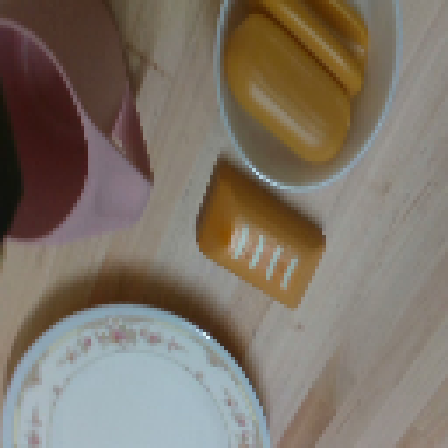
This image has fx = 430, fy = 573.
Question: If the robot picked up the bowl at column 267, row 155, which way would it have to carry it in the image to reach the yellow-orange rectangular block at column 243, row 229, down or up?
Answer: down

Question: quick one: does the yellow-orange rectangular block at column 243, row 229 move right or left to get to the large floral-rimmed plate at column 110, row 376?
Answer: left

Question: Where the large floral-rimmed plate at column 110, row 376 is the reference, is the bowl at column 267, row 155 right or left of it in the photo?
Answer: right

